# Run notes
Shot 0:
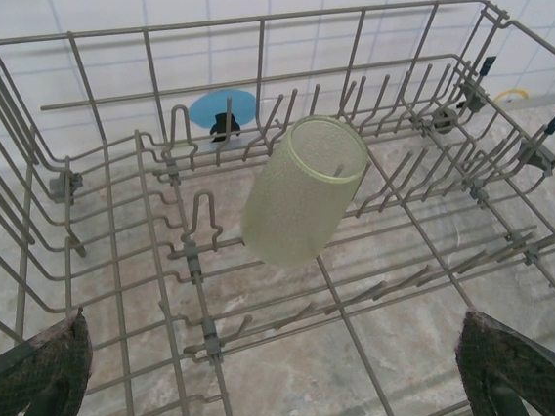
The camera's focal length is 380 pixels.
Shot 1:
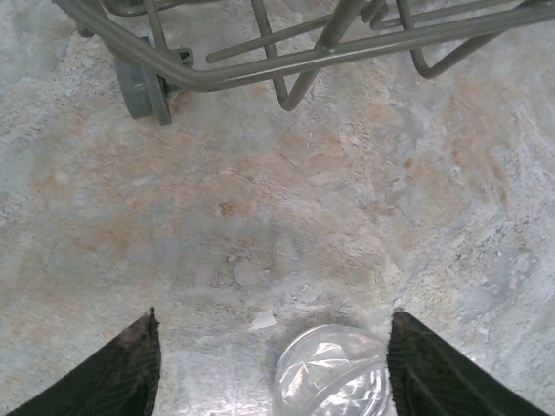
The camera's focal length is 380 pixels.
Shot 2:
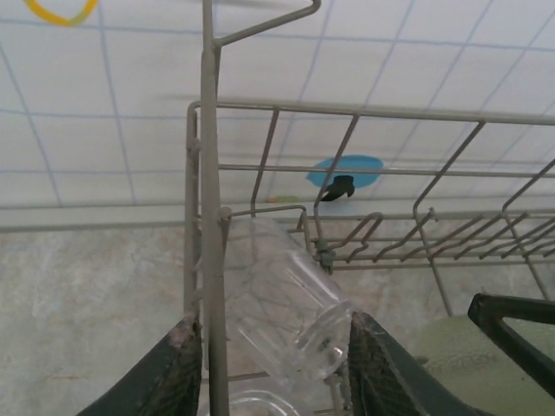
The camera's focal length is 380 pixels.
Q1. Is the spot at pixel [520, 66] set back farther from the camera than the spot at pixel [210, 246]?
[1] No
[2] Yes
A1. 2

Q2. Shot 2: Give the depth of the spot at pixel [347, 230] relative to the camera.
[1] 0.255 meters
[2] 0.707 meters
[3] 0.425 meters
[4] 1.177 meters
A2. 3

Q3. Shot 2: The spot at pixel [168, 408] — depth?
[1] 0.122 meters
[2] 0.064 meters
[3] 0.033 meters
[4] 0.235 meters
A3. 2

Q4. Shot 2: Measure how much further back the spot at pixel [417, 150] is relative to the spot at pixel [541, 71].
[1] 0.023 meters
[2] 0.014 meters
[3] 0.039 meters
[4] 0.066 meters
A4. 4

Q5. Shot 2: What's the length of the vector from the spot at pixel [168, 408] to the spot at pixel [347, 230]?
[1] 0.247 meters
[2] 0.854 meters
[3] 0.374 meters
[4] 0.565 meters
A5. 3

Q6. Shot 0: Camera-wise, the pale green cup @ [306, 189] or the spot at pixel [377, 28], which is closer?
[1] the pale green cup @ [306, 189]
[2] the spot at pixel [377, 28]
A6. 1

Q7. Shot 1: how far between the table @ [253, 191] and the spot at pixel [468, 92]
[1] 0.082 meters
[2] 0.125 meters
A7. 2

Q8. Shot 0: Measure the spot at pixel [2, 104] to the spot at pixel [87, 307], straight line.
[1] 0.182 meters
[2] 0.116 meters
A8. 1

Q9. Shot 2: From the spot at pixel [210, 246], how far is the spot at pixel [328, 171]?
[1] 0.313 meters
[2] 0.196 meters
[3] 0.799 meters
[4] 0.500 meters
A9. 1

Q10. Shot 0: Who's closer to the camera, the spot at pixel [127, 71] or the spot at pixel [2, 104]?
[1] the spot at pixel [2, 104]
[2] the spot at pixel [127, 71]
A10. 1

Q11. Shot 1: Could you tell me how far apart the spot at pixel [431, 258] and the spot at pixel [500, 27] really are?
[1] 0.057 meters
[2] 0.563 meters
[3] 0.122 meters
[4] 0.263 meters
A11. 3

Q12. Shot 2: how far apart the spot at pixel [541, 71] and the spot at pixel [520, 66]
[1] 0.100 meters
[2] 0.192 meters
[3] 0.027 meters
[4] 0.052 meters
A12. 3

